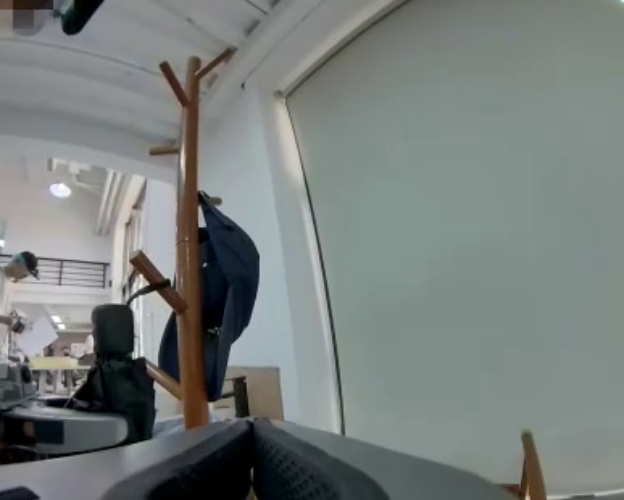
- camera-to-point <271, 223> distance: 107.9 cm.
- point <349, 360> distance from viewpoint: 97.6 cm.
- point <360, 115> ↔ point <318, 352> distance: 113.8 cm.
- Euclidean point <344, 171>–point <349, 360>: 86.4 cm.
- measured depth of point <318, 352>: 95.6 cm.
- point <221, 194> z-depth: 149.0 cm.
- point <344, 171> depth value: 120.9 cm.
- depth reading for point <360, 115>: 121.2 cm.
